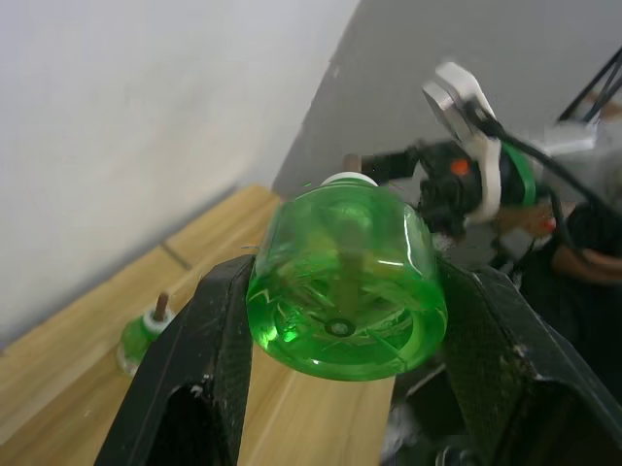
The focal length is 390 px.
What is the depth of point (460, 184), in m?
0.259
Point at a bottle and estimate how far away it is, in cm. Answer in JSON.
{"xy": [345, 282], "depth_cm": 8.0}
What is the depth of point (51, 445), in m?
0.260
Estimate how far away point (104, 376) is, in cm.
30.6
